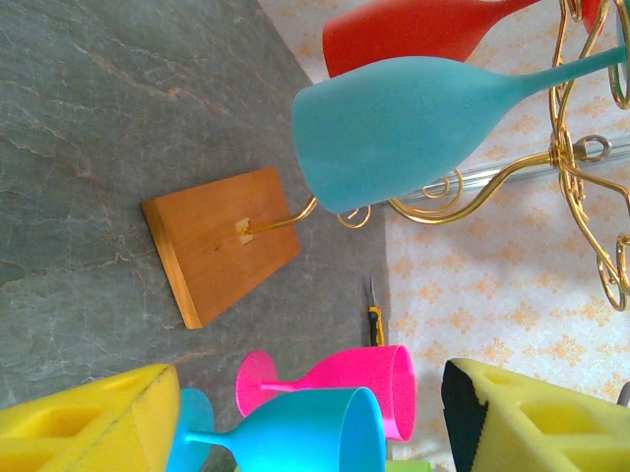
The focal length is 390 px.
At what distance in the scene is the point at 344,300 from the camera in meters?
0.685

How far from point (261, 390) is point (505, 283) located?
636 mm

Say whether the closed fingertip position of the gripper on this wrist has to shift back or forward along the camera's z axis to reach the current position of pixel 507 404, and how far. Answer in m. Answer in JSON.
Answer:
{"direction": "back", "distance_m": 0.027}

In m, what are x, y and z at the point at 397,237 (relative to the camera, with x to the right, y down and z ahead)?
(0.226, 0.001, 1.005)

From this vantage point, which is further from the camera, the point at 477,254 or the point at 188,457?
the point at 477,254

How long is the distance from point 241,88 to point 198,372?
34.9 centimetres

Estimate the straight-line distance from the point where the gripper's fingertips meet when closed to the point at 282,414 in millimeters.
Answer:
189

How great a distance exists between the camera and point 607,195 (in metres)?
0.810

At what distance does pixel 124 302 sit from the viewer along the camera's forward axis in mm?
301

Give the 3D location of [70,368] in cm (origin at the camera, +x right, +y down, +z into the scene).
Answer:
(-16.1, 8.8, 25.7)

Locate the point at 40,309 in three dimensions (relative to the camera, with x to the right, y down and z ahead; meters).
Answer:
(-0.173, 0.047, 0.247)

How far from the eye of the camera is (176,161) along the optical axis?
376mm

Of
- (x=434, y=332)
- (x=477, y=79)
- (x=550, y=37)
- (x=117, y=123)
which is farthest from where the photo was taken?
(x=434, y=332)

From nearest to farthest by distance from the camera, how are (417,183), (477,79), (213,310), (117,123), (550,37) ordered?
(477,79), (417,183), (117,123), (213,310), (550,37)

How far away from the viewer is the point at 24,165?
25.2 cm

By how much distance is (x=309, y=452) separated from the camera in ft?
0.760

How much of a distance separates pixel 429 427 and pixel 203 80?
770 millimetres

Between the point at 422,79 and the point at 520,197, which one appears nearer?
the point at 422,79

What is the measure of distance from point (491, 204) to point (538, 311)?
0.270m

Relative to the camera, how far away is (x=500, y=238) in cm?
88.2

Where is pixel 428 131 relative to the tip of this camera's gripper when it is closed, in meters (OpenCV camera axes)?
(0.059, -0.088, 0.102)

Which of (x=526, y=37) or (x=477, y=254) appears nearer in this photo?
(x=526, y=37)

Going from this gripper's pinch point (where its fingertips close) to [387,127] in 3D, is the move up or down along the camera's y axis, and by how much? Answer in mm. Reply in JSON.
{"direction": "up", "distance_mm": 91}

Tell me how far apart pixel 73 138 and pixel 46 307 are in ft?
0.409

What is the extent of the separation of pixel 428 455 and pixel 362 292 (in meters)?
0.359

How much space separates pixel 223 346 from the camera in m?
0.392

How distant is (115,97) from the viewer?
1.065 feet
